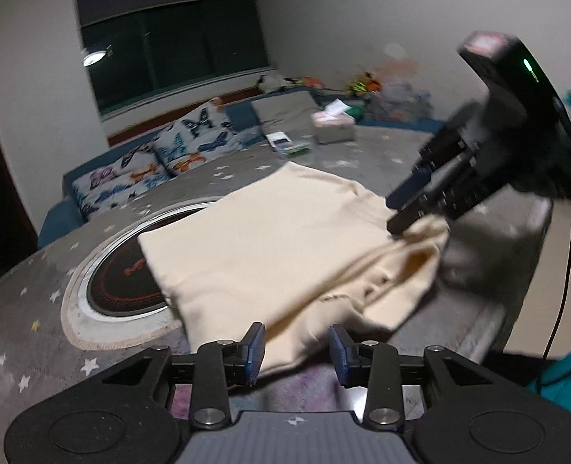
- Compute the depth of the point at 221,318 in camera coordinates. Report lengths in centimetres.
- About 20.5 cm.
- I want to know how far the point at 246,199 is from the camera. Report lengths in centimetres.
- About 43.6 cm.
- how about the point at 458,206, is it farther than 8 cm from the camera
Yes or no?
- Yes.
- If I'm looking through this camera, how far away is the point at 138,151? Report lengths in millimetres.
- About 1842 mm.
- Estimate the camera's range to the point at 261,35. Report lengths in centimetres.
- About 300.9 cm.
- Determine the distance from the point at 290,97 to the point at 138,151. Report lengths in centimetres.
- About 134.9 cm.
